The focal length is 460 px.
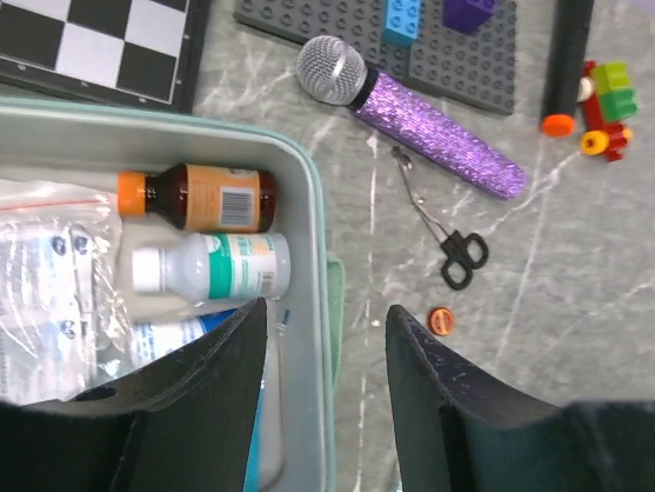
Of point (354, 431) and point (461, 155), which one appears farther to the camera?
point (461, 155)

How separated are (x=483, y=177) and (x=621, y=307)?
262mm

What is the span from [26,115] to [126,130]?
47 millimetres

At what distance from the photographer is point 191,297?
30.4 centimetres

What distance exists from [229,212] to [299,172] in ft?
0.175

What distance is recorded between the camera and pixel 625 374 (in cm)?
51.5

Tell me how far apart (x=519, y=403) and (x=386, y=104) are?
34.2 centimetres

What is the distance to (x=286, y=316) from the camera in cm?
33.0

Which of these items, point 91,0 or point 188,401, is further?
point 91,0

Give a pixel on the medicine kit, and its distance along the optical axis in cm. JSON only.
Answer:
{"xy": [313, 207], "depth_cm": 29.8}

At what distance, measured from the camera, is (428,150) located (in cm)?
41.3

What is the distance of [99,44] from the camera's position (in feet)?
1.037

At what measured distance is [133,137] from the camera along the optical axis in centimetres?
27.4

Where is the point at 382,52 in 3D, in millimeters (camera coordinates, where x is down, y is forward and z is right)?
(-176, 421, 51)

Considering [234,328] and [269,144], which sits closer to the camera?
[234,328]

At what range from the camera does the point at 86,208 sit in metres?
0.286

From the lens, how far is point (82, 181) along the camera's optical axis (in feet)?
1.003

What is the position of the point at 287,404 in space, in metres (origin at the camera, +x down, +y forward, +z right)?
(0.115, 0.333, -0.029)
